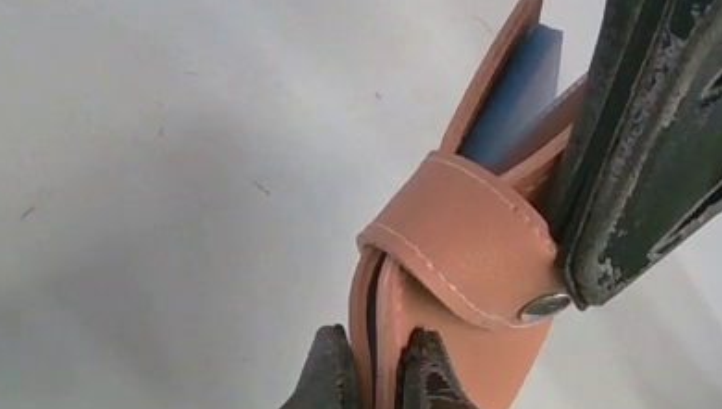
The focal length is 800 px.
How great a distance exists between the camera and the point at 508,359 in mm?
155

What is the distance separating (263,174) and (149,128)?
37mm

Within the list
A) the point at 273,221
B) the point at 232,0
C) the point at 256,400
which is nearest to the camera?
the point at 256,400

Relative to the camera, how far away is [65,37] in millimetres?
226

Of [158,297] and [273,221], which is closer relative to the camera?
[158,297]

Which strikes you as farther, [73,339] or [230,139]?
[230,139]

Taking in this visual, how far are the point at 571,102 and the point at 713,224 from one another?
1.096 feet

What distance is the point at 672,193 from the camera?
12.6 centimetres

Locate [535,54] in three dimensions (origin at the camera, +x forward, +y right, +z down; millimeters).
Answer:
(151, 33, -28)

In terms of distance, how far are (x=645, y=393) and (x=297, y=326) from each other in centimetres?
16.8

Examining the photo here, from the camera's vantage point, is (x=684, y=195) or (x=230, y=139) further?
(x=230, y=139)

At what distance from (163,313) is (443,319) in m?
0.093

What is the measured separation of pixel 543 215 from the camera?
131 millimetres

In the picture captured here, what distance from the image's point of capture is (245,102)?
25.7cm

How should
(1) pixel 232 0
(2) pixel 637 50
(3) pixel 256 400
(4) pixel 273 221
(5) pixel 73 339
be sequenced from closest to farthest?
(2) pixel 637 50, (5) pixel 73 339, (3) pixel 256 400, (4) pixel 273 221, (1) pixel 232 0

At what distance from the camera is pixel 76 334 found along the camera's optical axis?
187 mm

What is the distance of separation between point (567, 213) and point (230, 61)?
0.161 metres

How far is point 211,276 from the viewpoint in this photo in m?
0.217

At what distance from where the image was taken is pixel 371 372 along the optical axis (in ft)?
0.391

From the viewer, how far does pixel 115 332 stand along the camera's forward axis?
193 millimetres

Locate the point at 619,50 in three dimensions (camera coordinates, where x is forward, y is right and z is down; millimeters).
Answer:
(120, 39, -23)

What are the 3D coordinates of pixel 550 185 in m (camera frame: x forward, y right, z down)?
(0.132, 0.032, -0.003)

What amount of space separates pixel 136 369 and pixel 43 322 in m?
0.024
